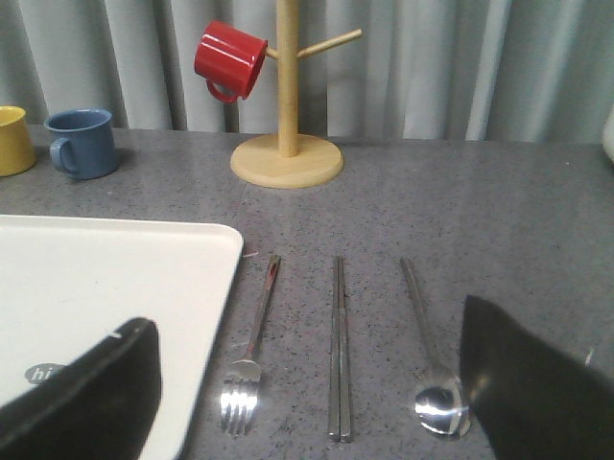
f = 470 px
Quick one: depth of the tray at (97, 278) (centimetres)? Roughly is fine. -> 43 centimetres.
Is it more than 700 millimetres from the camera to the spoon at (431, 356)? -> No.
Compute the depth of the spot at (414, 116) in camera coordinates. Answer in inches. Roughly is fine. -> 27 inches.
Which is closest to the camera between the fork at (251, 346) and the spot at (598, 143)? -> The fork at (251, 346).
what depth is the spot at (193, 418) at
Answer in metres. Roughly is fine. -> 0.31 metres.
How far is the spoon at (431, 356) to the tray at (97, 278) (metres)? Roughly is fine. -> 0.29 metres.
